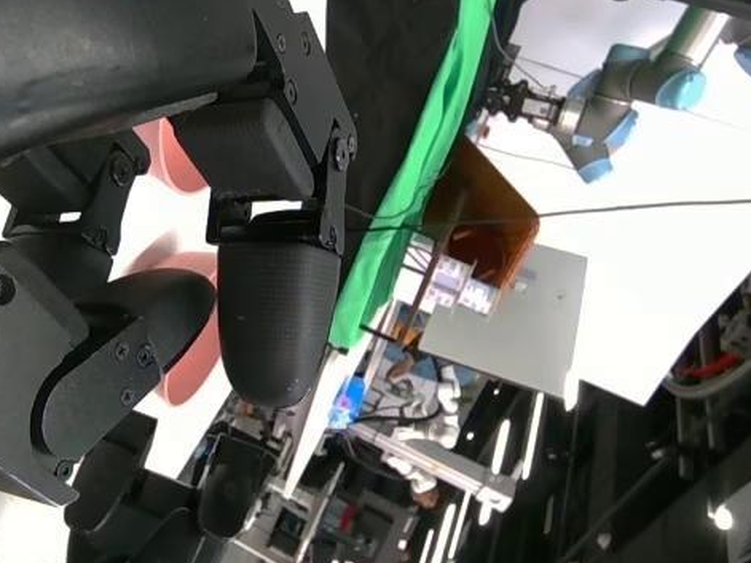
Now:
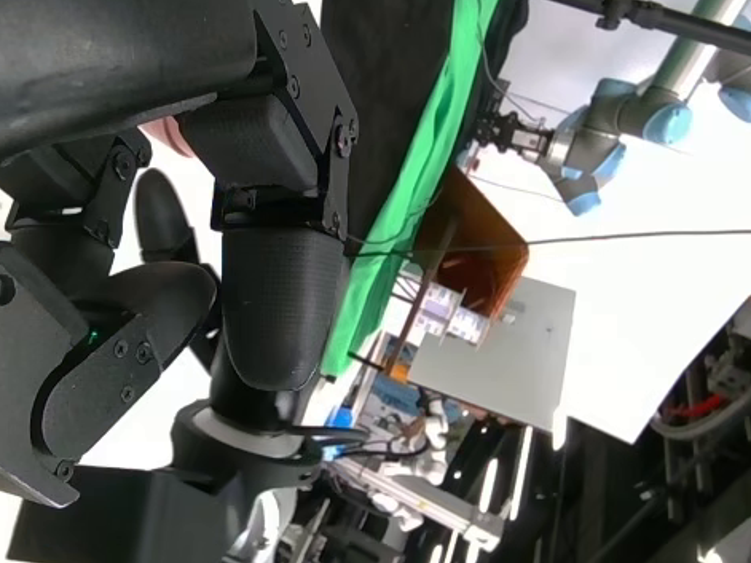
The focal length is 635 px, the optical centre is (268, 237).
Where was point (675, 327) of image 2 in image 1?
[687, 291]
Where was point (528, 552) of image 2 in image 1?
[540, 510]
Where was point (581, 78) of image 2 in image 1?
[593, 41]
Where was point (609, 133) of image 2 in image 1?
[621, 99]
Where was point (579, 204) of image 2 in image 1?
[591, 171]
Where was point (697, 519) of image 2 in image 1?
[708, 476]
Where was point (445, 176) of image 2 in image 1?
[454, 148]
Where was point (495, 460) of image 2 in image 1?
[507, 421]
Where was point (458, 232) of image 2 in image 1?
[468, 203]
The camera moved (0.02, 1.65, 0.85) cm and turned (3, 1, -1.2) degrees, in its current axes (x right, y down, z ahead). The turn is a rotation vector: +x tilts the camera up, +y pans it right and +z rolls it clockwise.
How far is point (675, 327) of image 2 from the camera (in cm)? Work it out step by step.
Match in image 1: (687, 291)
Lens distortion: small
Corrected for the turn = (687, 291) rotated by (-3, -1, 1.2) degrees = (672, 332)
Disparity in y = 332 - 327 = 5 px, too small to triangulate
Depth by eye ~ 212.6 cm
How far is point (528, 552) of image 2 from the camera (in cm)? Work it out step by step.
Match in image 1: (540, 510)
Lens distortion: small
Corrected for the turn = (540, 510) rotated by (-3, -1, 1.2) degrees = (527, 554)
Disparity in y = 554 - 552 = 2 px, too small to triangulate
Depth by eye ~ 485.6 cm
